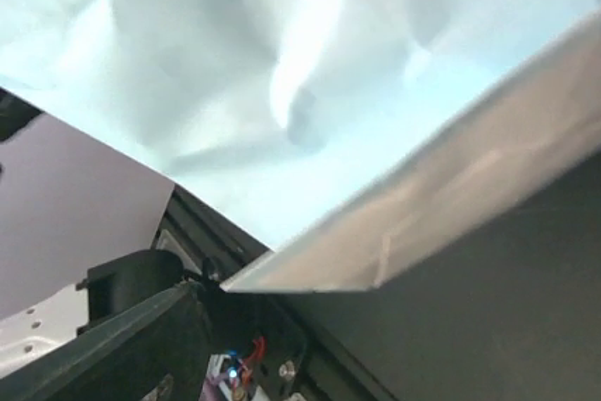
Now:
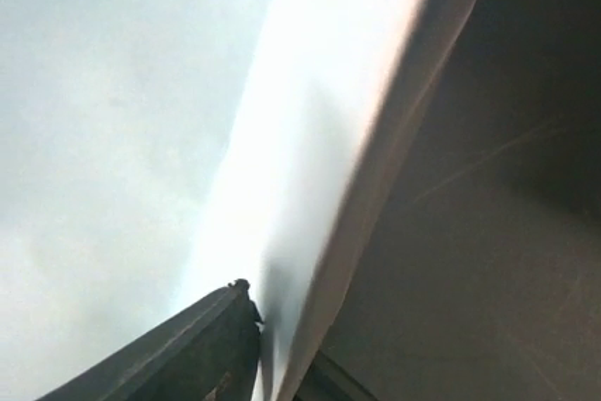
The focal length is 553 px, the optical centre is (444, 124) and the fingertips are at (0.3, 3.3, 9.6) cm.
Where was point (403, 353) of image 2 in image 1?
[411, 353]
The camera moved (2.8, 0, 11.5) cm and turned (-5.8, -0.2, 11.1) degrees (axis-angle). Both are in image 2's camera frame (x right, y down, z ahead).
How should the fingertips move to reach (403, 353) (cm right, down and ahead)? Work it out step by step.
In image 1: (411, 353)
Lens distortion: small
With the camera's turn undone = (411, 353) rotated by (5.8, 0.2, -11.1) degrees = (452, 292)
Parallax in y = 292 - 353 = -61 px
Pixels from centre = 292 - 124 = 168 px
Depth = (focal length · move down - pixels from centre · move ahead) / parallax = (553 · 0 - 168 · 11.5) / (-61) = (0 - 1932) / (-61) = -1932 / (-61) = 31.7 cm
Right of the camera = (x - centre x) · depth / focal length = (403 - 444) · 31.7 / 553 = -2.4 cm
Down from the camera = (y - centre y) · depth / focal length = (353 - 124) · 31.7 / 553 = 13.1 cm
From the fingertips = (right, down, depth) - fingertips = (-2.4, 13.1, 31.7) - (0.3, 3.3, 9.6) = (-2.7, 9.8, 22.1) cm
If I closed now, would that point be between the fingertips? no
